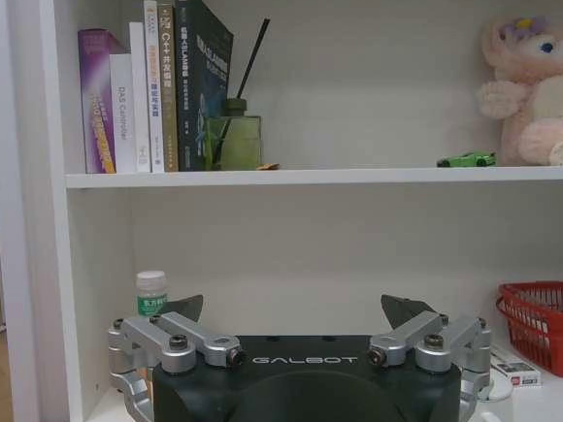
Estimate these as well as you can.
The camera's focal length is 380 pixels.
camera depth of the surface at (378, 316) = 28.7 in
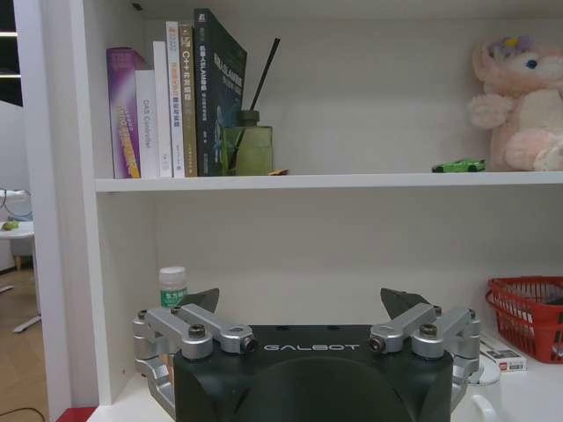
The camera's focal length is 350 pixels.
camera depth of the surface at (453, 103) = 28.5 in
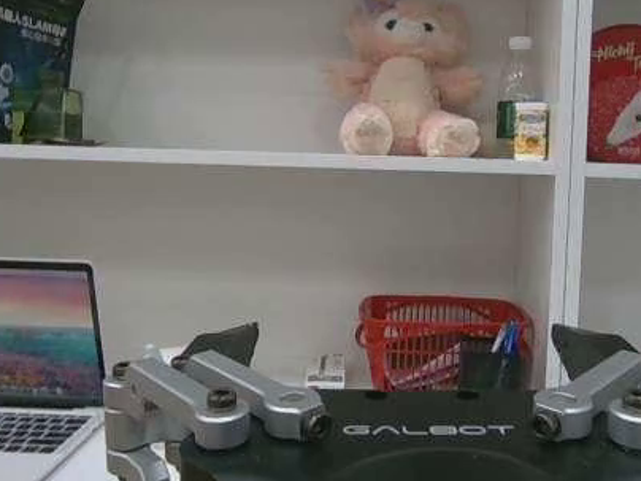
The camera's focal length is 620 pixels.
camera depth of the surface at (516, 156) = 31.8 in
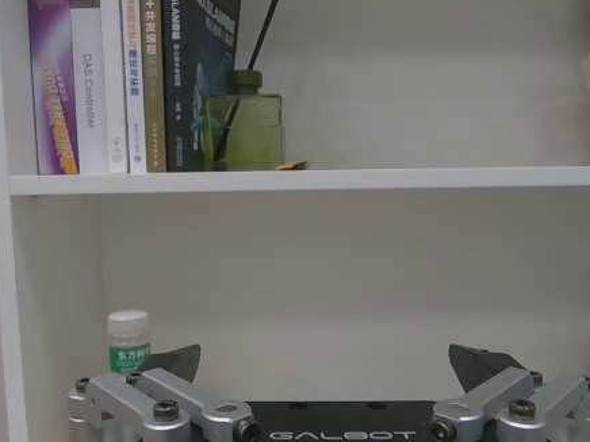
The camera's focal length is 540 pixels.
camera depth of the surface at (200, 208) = 28.7 in
